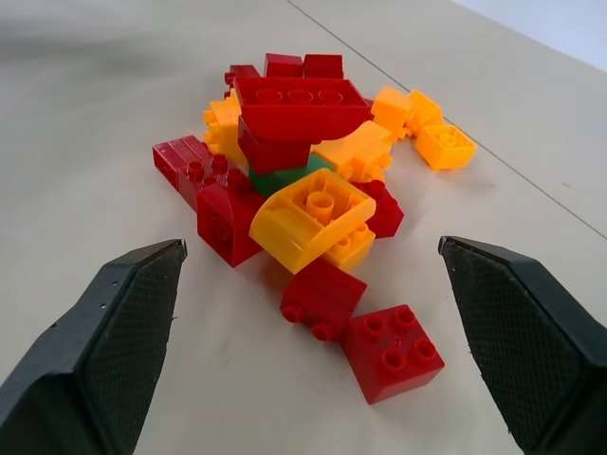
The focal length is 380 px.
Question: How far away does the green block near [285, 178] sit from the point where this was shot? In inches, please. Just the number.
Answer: 7.0

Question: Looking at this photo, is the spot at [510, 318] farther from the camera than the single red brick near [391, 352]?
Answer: Nope.

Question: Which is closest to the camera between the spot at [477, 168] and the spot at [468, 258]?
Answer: spot at [468, 258]

